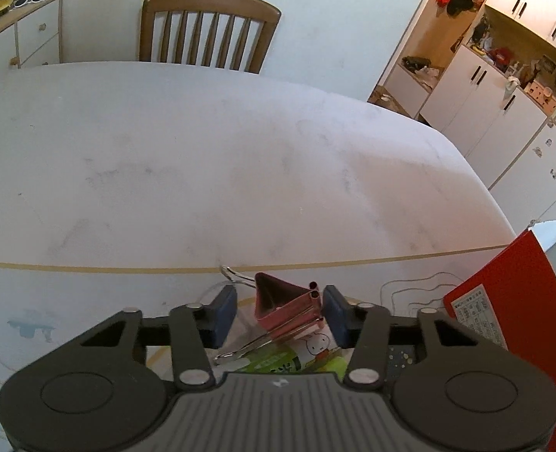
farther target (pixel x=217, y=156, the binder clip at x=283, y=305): Pixel x=217, y=156
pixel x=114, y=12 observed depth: 640 mm
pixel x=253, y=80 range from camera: 362 mm
